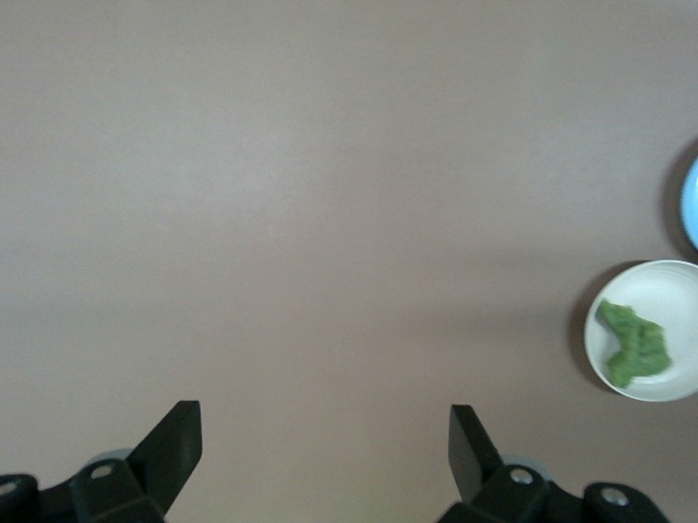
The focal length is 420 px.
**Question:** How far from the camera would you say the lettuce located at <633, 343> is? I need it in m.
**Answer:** The lettuce located at <633, 343> sits about 0.568 m away.

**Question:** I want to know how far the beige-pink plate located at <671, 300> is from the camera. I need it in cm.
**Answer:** Roughly 57.8 cm from the viewpoint.

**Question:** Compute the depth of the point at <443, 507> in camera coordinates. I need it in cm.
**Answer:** About 63.9 cm from the camera.

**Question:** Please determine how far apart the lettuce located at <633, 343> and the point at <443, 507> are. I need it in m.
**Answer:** 0.364 m or so.

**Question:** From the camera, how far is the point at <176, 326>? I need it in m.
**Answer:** Depth: 0.612 m.

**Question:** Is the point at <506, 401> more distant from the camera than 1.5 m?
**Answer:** no

